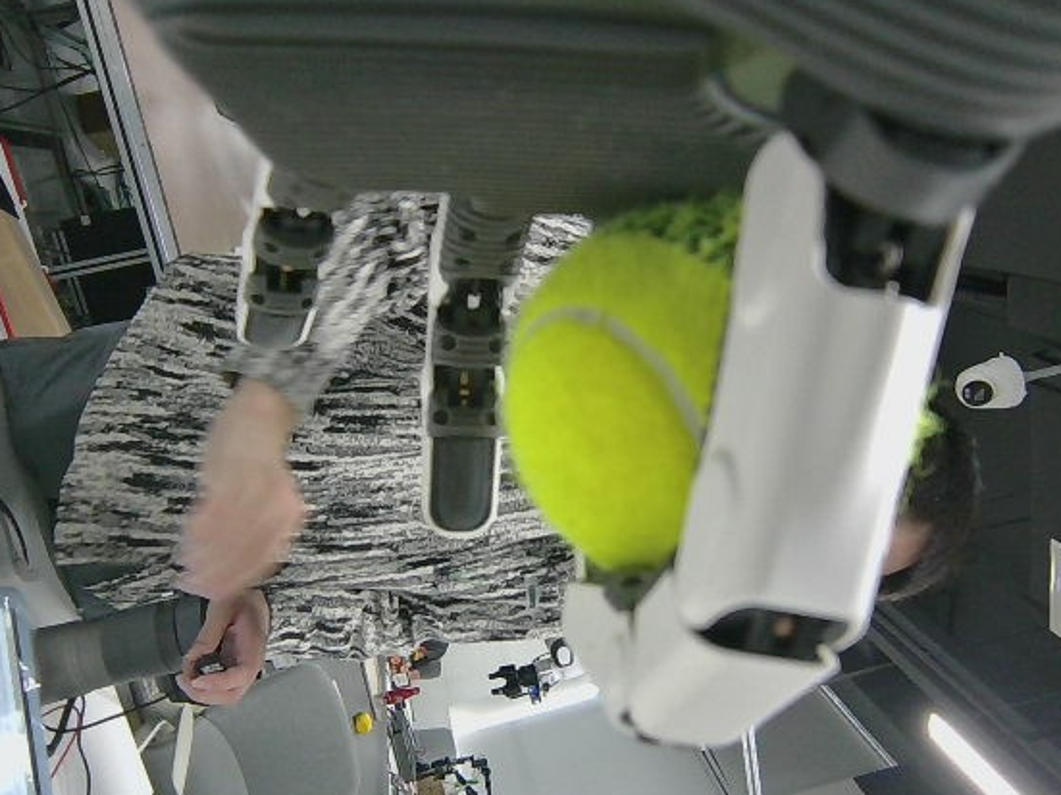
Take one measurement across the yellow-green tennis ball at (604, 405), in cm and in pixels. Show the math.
Real span ≈ 4.3 cm
Opposite edges: (579, 549), (638, 210)
Span in the image = √((638 - 579)² + (549 - 210)²) = 344 px
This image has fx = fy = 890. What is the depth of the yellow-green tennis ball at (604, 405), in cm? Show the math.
Depth = focal length · real span / span in the image = 890 · 4.3 / 344 = 11.1 cm
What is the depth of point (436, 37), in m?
0.079
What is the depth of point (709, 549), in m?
0.084
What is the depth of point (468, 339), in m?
0.204
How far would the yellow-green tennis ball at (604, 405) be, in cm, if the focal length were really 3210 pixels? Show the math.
Depth = focal length · real span / span in the image = 3210 · 4.3 / 344 = 40.1 cm
